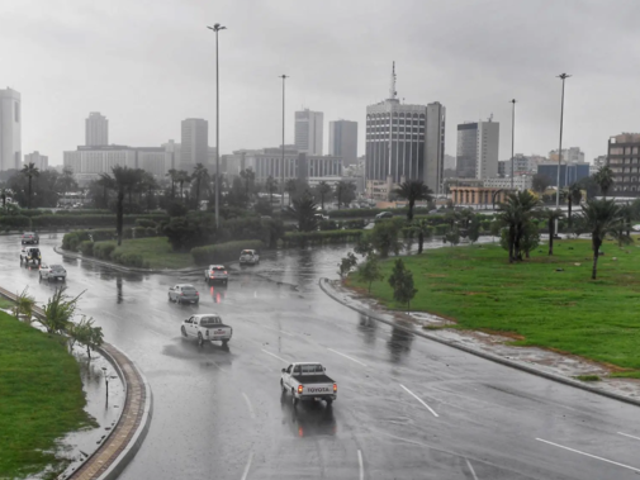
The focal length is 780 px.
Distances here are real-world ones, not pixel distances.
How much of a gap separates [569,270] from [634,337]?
35163 mm

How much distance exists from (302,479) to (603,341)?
2427 cm

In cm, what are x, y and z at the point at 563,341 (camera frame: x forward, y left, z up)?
(3879, -1191, -497)

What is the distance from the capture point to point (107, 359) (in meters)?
33.3

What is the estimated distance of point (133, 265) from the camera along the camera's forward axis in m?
71.0

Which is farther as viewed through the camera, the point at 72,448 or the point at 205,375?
the point at 205,375

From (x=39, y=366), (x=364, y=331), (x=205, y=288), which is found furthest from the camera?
(x=205, y=288)

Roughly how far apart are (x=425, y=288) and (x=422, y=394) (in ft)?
106

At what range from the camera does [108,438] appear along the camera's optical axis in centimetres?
2185

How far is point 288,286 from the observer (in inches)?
2374

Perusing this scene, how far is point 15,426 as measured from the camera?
22.3 meters

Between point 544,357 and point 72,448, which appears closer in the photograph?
point 72,448

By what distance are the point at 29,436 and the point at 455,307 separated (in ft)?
108

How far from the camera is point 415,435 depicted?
23.3 meters

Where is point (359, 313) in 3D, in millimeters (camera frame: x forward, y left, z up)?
(48284, -2409, -4525)

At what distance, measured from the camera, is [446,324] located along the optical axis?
144ft

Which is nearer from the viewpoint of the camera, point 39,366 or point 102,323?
point 39,366

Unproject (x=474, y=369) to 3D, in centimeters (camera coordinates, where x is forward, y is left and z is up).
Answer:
(3319, -650, -545)

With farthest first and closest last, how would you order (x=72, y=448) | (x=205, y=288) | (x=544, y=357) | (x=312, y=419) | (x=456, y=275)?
(x=456, y=275)
(x=205, y=288)
(x=544, y=357)
(x=312, y=419)
(x=72, y=448)

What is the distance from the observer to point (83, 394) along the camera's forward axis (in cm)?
2672

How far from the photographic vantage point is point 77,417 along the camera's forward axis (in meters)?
23.8

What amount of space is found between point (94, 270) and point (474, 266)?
3665cm

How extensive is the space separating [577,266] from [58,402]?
62.5m
